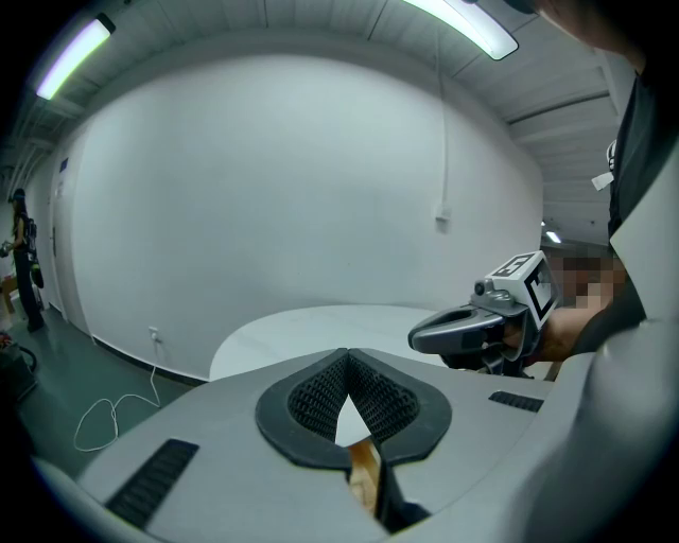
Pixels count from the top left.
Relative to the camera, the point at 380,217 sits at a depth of 31 inches.
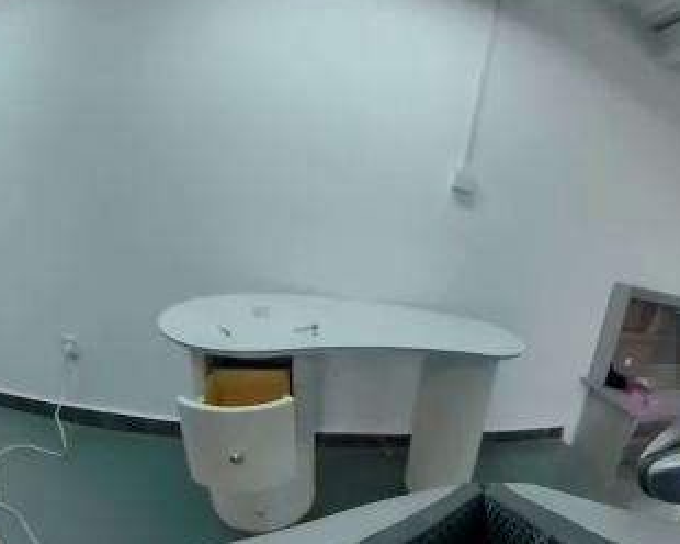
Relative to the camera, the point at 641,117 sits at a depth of 48 inches.
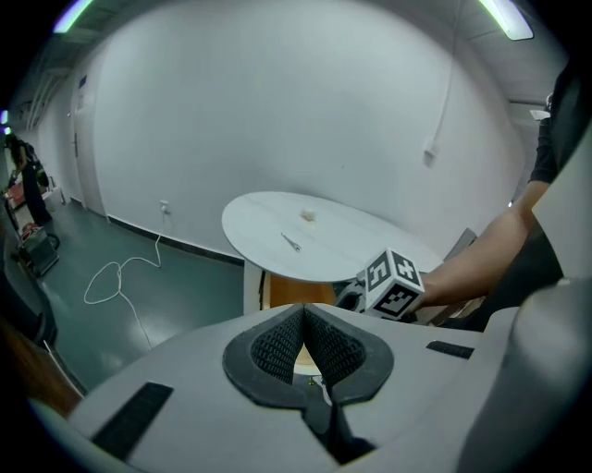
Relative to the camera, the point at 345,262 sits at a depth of 15 inches.
